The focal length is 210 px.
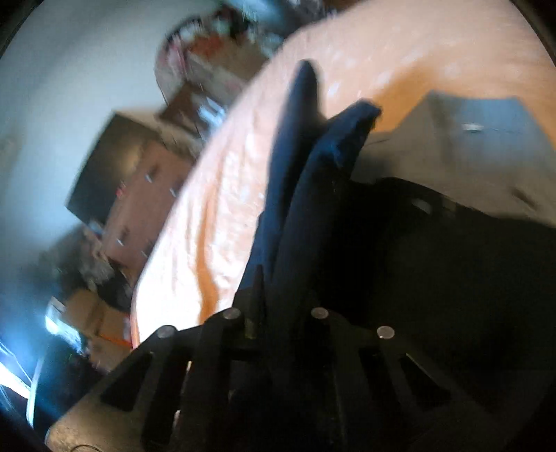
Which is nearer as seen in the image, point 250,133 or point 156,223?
point 250,133

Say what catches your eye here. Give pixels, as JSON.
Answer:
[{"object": "grey garment", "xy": [469, 139]}]

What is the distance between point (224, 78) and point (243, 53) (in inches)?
11.26

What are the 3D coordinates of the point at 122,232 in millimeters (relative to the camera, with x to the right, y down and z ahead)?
(-914, 52, 1032)

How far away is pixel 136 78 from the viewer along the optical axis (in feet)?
3.628

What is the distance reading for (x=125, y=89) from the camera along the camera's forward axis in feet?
3.564

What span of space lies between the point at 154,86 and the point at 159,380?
1.847m

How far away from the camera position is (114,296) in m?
0.959

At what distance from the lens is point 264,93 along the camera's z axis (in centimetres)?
52.0

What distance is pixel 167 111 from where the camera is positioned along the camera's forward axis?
127.2cm

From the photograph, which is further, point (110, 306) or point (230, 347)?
point (110, 306)

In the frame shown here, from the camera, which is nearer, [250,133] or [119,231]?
[250,133]

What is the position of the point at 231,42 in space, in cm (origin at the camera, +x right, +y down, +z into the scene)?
(-33.3, -136.3, 114.9)

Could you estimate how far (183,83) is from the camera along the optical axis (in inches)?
47.96

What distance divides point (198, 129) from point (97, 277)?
1251 mm

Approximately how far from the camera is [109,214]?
3.422ft

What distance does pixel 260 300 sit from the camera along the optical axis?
9.1 cm
